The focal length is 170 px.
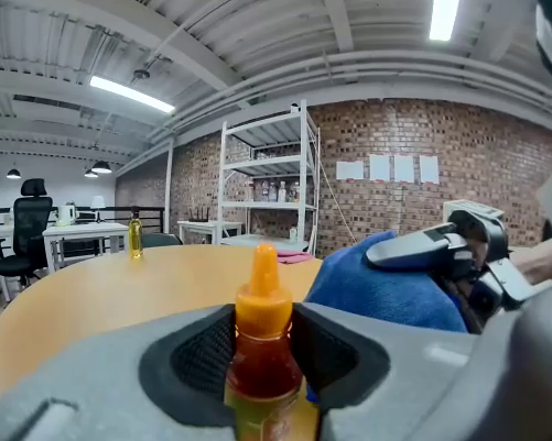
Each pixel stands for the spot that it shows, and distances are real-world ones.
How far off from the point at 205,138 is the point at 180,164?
0.855 meters

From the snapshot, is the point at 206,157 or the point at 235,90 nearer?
the point at 235,90

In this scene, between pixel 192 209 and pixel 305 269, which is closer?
pixel 305 269

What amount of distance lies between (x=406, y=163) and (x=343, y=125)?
839 millimetres

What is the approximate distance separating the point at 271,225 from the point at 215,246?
146.6cm

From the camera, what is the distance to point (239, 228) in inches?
94.97

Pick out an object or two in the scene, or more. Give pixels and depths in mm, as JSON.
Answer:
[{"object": "blue cloth", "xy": [385, 285], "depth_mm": 116}, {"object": "bottle", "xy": [262, 327], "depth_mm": 80}]

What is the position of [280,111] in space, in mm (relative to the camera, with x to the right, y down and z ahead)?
(81, -1568, 2163)

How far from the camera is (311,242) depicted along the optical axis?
1824mm

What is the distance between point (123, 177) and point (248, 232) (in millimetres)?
5697

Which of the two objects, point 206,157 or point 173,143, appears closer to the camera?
point 206,157

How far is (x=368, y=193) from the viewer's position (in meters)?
1.734

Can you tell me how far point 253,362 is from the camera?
3.17 inches

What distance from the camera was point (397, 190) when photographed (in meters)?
1.600

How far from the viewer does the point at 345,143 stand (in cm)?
181.7

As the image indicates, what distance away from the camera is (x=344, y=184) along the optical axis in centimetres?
184.6

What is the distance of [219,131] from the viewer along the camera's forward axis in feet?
8.715

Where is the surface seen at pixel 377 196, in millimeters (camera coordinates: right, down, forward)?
(1116, -270, 1695)
